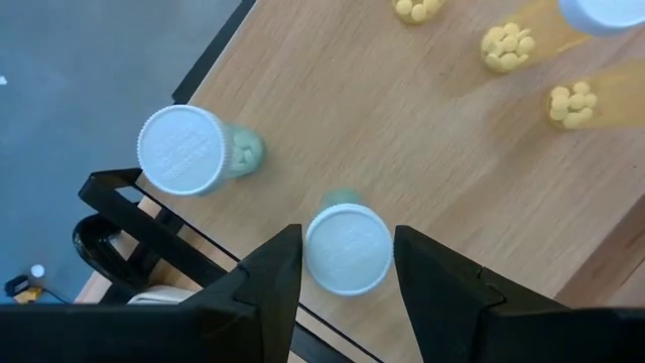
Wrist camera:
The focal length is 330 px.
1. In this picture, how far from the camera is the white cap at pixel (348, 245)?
around 90 mm
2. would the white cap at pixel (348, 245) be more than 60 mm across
no
